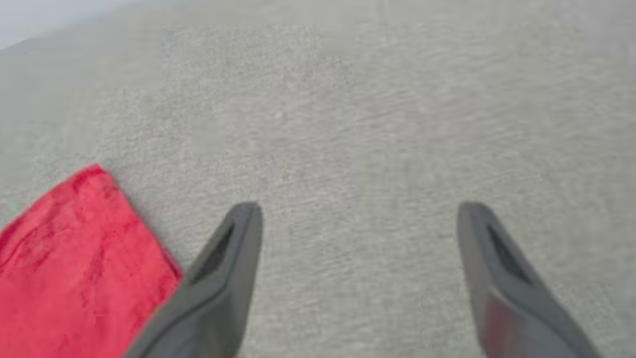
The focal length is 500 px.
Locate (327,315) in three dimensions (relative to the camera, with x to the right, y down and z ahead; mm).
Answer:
(4, 53, 193)

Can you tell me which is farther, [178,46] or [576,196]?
[178,46]

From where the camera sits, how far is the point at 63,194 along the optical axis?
0.275m

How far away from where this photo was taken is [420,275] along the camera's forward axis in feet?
0.629

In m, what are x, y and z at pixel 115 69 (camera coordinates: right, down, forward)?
(-0.142, -0.077, 0.361)

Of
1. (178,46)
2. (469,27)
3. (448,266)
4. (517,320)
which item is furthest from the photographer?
(178,46)

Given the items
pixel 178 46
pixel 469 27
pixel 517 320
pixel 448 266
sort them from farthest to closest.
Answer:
pixel 178 46
pixel 469 27
pixel 448 266
pixel 517 320

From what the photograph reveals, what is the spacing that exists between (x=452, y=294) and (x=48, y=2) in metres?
0.644

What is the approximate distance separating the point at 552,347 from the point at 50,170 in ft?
0.980

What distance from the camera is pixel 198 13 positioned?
389 millimetres

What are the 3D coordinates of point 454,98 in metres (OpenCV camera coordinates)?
(0.068, -0.040, 0.243)

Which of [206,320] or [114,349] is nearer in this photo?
[206,320]

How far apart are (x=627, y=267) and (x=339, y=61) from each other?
0.183 m

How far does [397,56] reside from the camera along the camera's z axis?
0.905ft

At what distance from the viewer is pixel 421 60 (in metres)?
0.268

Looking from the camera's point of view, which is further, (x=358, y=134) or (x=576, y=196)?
(x=358, y=134)

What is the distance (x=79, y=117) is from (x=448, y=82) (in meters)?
0.233

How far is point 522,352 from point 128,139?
0.879 ft

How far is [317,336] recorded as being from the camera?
7.46 inches

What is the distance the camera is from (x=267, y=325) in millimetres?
197

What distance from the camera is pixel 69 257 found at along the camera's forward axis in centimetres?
24.4

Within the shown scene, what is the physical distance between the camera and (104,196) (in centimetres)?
26.3

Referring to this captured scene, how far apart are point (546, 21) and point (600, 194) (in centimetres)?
11.7
